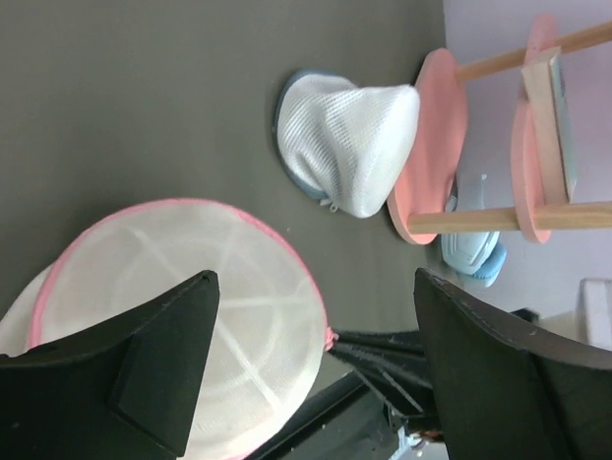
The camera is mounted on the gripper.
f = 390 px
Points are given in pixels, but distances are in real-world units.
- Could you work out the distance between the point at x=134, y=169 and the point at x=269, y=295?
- 6.0 in.
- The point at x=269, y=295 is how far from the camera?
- 9.2 in.
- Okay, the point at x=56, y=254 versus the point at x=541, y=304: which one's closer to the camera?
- The point at x=56, y=254.
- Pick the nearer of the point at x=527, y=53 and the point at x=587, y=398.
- The point at x=587, y=398.
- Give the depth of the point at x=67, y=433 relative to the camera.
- 2.5 in.
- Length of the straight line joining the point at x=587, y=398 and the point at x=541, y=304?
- 33.8 in.
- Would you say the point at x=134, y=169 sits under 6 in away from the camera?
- No.
